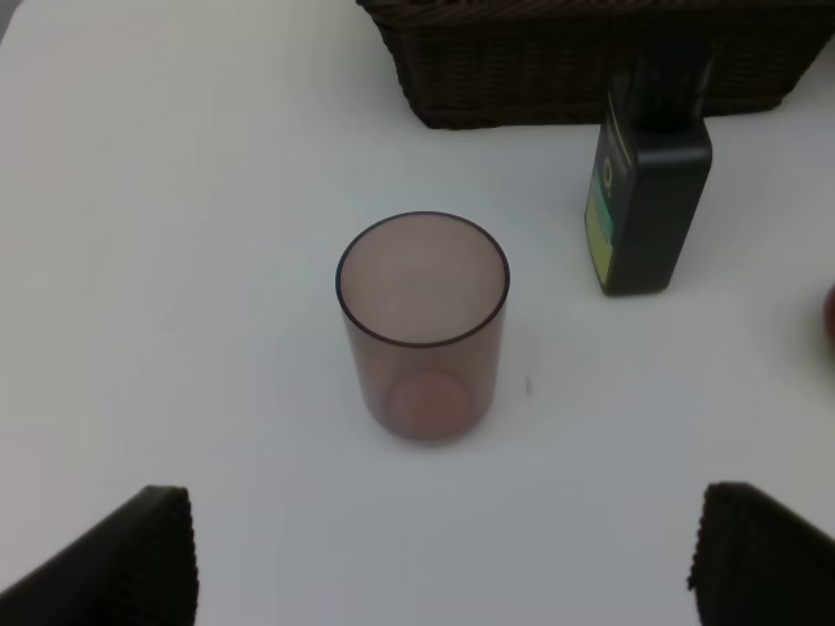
Is the mauve cup too wide to go between the gripper's fingers at their full opening of 8.9 cm? No.
Could you check if the dark basket at (x=479, y=64) is to the left or right of the dark bottle in this image? left
In the picture, would the dark bottle be moved right or left to get to the mauve cup? left
On the screen, to get to the mauve cup, which vertical direction does the dark basket at (x=479, y=64) need to take? down
The dark bottle won't move. To reach it, does the mauve cup go up or down in the image? up
